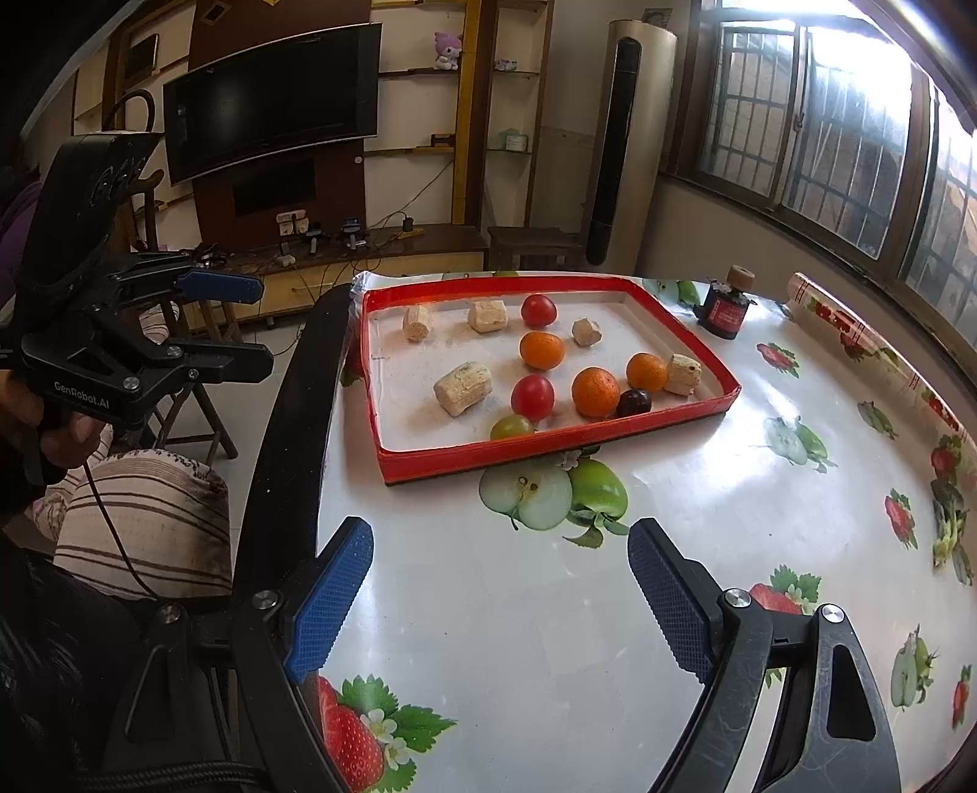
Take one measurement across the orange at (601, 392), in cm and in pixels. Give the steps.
True span ≈ 3.5 cm
Opposite edges: (571, 392), (620, 392)
Apparent span = 620 − 571 = 49 px
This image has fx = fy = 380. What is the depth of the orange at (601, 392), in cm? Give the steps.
Distance from the camera = focal length × true span ÷ apparent span = 380 × 3.5 ÷ 49 = 27.1 cm
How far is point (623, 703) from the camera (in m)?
0.135
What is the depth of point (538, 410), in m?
0.247
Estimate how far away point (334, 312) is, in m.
0.355
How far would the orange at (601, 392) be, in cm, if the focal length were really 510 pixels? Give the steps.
Distance from the camera = focal length × true span ÷ apparent span = 510 × 3.5 ÷ 49 = 36.4 cm
